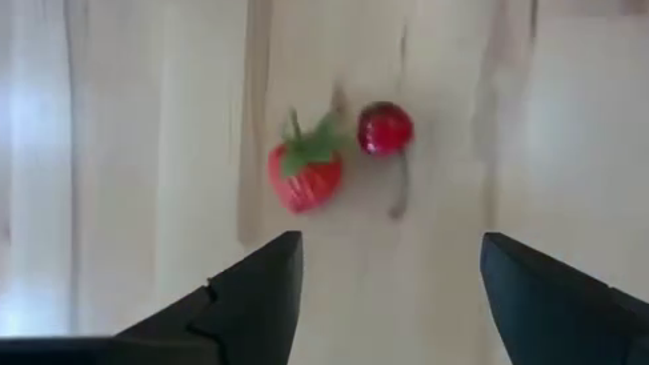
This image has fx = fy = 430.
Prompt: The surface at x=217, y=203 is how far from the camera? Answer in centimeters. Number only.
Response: 23.4

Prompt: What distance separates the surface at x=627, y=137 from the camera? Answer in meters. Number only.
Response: 0.187

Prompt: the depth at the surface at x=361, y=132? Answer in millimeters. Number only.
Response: 201

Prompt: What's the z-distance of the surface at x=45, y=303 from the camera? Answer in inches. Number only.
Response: 10.2

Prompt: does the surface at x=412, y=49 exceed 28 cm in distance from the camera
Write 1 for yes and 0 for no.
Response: 0

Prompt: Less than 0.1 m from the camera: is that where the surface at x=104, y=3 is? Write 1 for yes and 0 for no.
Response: 0

